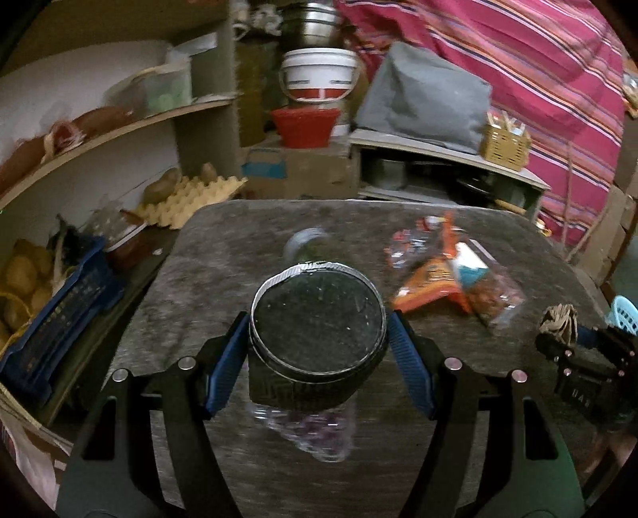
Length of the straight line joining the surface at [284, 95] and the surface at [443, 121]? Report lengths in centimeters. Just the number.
61.8
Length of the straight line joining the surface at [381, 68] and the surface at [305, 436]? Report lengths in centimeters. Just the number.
101.0
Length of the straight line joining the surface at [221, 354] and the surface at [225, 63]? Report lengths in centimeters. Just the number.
76.2
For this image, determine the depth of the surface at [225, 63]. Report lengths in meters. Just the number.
0.512
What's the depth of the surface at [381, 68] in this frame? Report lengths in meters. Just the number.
0.692
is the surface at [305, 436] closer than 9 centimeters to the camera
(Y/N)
N
